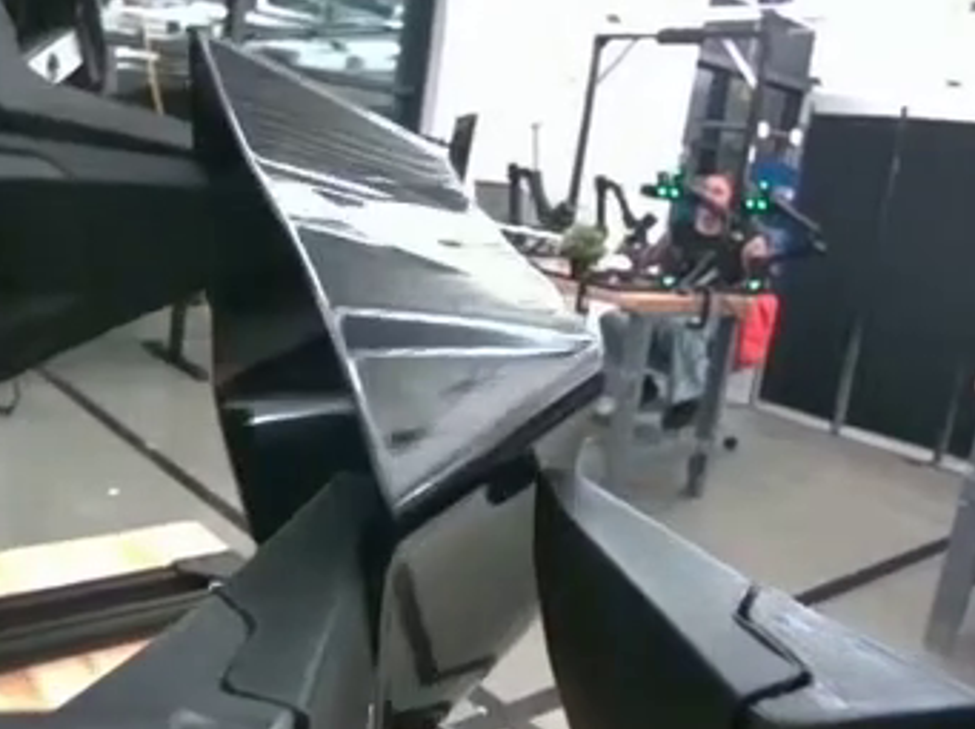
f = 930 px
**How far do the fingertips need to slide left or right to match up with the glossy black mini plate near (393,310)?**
Around 0.4 inches left.

